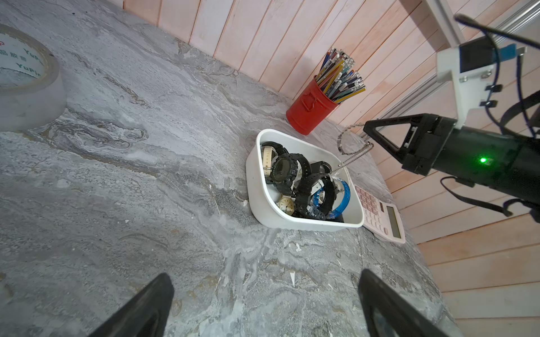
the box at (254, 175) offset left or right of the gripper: 1.7 cm to the left.
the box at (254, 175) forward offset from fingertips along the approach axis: 20.1 cm.
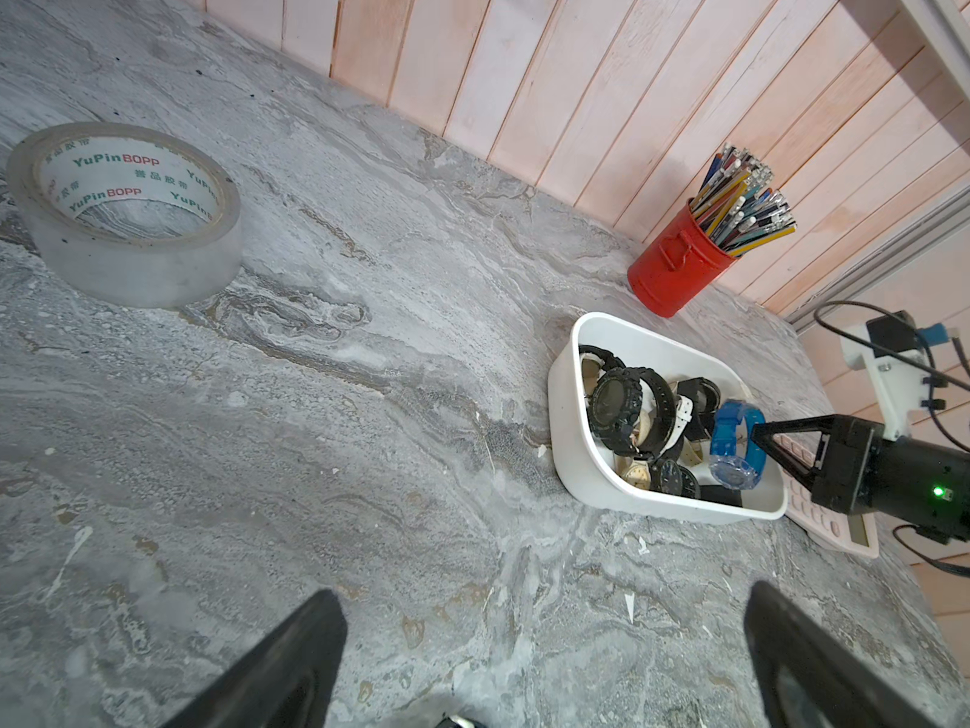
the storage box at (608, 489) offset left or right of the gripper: 4.7 cm to the right.
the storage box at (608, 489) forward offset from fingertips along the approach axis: 16.5 cm.
